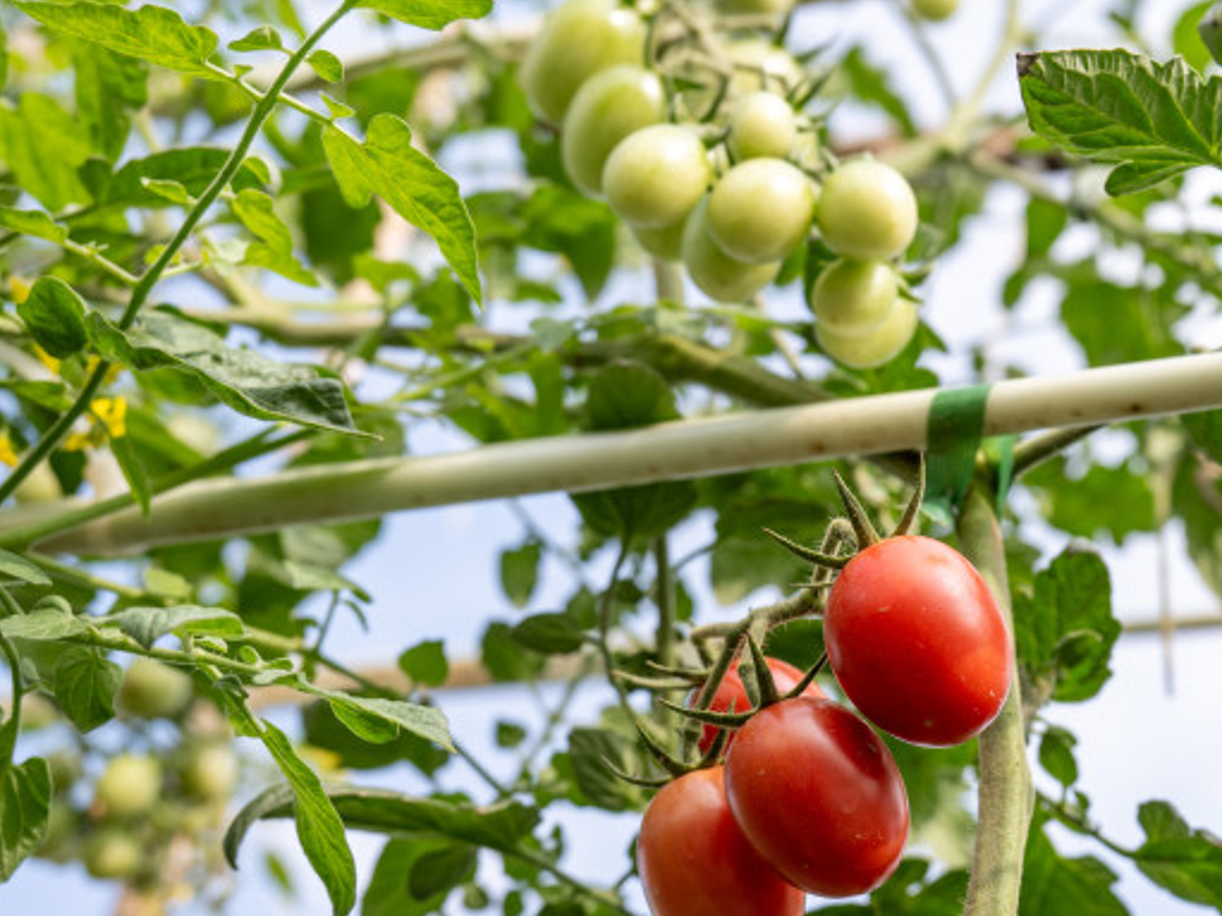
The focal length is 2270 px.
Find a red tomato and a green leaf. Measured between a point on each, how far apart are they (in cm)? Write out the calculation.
Red tomato: at (713, 881), depth ≈ 42.6 cm
Green leaf: at (228, 371), depth ≈ 42.9 cm
Offset in the image plane ≈ 13.2 cm
Depth offset = 42.9 − 42.6 = 0.3 cm
Straight-line distance = √(offset in the image plane² + depth offset²) = √(13.2² + 0.3²) = 13.2 cm
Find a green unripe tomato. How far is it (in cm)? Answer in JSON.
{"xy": [608, 120], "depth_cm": 56.7}
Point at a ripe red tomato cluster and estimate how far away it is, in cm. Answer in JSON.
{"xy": [826, 761], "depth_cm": 40.9}
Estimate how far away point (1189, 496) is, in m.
0.712
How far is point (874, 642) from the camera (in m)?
0.401
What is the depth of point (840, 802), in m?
0.408
